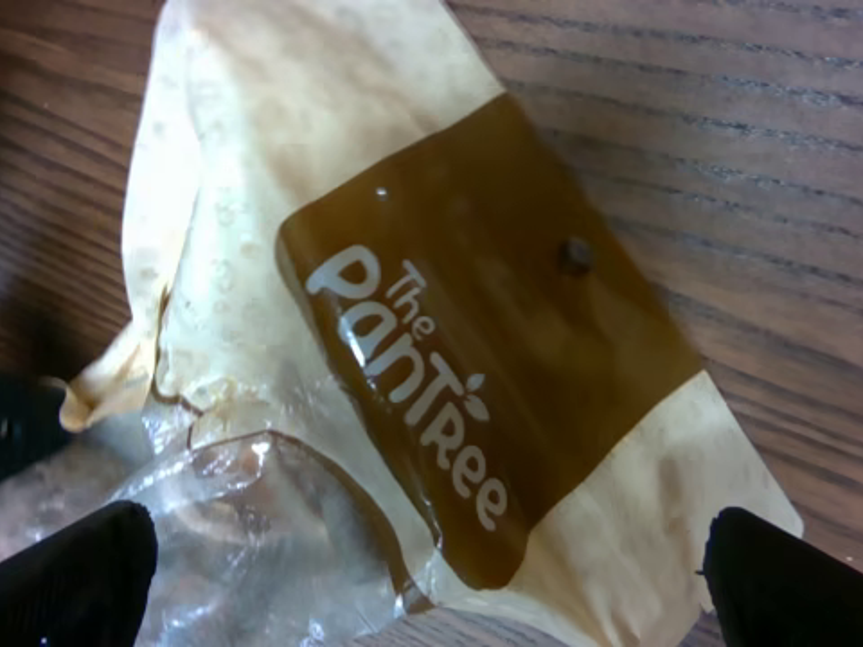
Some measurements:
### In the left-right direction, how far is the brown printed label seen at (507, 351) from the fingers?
right 0.6 inches

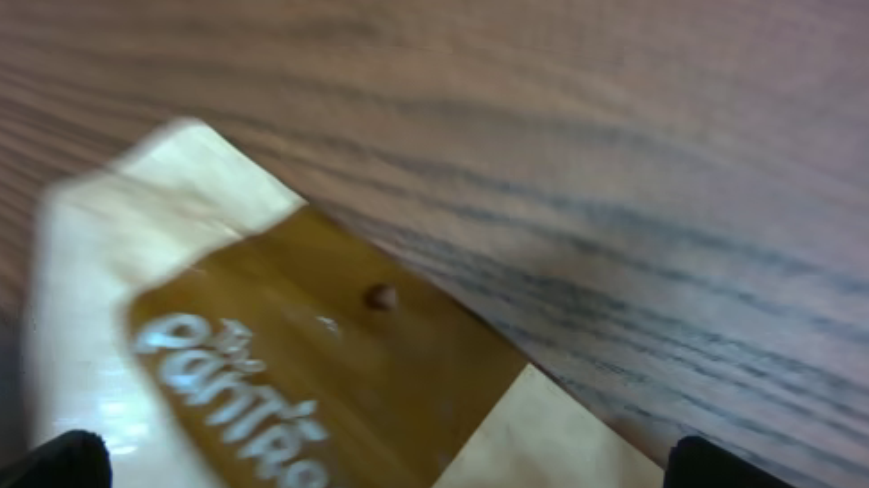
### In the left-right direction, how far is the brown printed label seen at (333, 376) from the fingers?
left 0.6 inches

